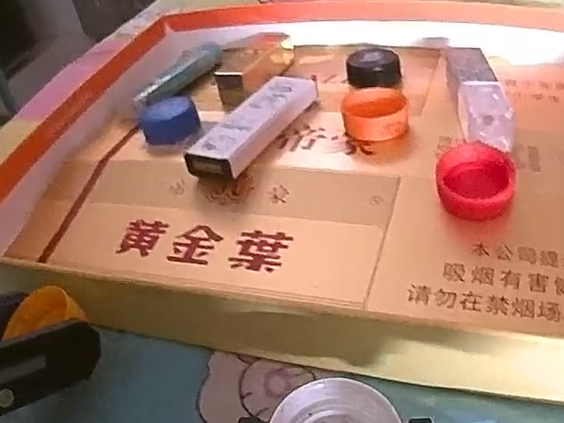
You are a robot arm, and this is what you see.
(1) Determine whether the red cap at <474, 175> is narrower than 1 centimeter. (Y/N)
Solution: N
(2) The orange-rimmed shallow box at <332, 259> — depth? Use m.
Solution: 0.198 meters
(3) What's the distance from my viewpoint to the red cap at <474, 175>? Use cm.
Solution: 20.7 centimeters
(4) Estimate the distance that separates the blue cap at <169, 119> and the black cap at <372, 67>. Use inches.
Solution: 4.2 inches
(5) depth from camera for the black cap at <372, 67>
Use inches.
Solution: 10.7 inches
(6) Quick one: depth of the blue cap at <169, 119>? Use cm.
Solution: 25.0 centimeters
